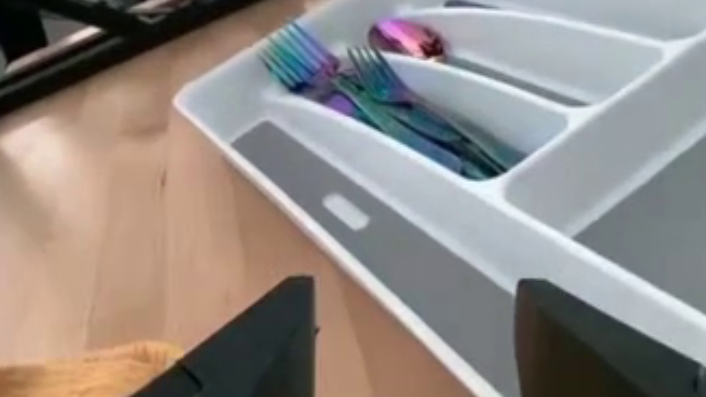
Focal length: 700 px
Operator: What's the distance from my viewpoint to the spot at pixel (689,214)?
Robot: 0.295 m
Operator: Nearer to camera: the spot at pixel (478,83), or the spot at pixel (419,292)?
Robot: the spot at pixel (419,292)
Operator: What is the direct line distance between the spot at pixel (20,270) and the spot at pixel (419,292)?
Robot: 0.296 m
